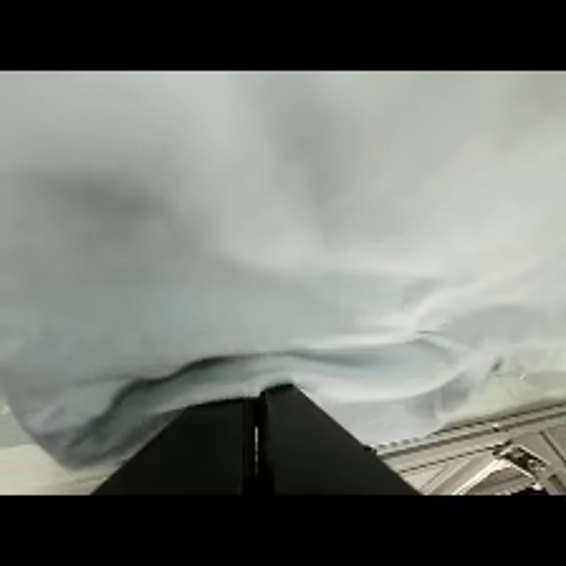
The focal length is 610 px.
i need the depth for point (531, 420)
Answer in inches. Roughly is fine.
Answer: 16 inches
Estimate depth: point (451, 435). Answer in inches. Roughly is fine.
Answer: 14 inches
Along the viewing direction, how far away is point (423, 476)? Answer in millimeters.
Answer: 399 millimeters
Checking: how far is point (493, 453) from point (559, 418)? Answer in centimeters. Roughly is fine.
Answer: 5 centimeters
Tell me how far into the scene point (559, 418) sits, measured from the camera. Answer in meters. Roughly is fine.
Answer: 0.42 meters
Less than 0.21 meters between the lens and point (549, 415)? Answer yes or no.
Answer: no
